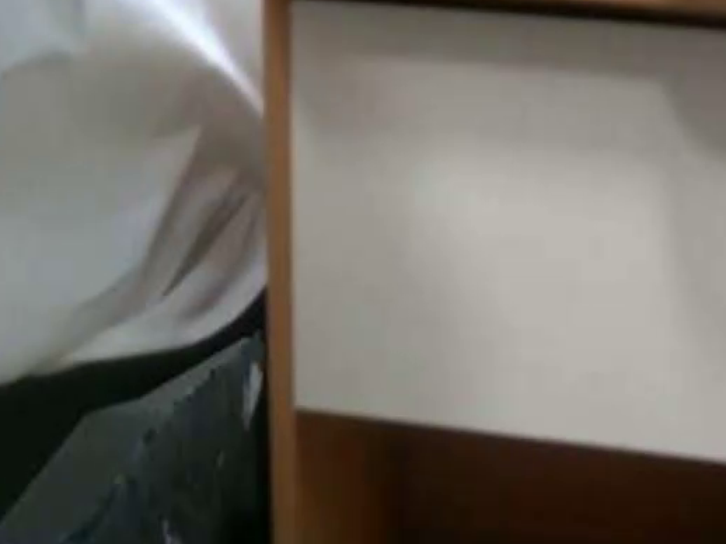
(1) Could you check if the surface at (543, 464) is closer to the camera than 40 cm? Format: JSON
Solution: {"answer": false}
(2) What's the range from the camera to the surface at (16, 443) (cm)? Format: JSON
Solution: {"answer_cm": 30.1}
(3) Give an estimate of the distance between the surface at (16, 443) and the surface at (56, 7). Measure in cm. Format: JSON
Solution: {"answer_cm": 16.7}
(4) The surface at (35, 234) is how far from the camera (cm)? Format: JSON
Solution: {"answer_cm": 29.9}
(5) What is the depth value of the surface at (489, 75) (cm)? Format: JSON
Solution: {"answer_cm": 27.4}
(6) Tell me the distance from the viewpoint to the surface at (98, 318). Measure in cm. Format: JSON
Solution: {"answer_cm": 32.7}
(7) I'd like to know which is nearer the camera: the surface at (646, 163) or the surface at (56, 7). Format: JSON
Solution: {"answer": "surface at (56, 7)"}
